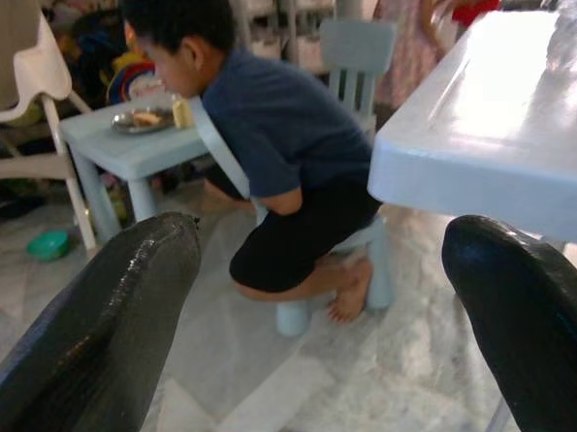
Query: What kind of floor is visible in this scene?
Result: A shiny, pale tiled floor
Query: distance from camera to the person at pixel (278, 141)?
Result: 803 mm
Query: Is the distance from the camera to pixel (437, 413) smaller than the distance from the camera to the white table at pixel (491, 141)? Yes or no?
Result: no
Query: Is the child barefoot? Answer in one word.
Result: Yes
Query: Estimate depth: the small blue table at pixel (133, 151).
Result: 978 mm
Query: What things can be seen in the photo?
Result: A child on a small chair, light blue tables, a plate of food, a white high chair, a green bowl on the floor, people in the background and two dark gripper fingers.
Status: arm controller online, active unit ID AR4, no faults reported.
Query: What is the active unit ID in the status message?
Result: AR4
